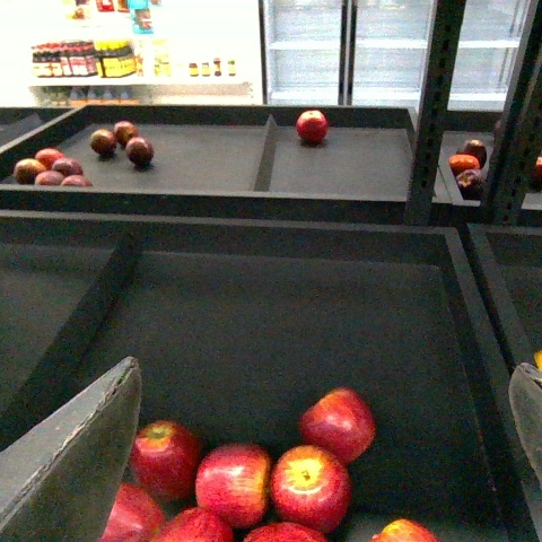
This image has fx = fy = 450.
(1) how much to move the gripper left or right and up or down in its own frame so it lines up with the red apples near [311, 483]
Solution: 1 in to the right and 13 in down
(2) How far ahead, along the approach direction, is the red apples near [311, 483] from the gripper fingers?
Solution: 8 in
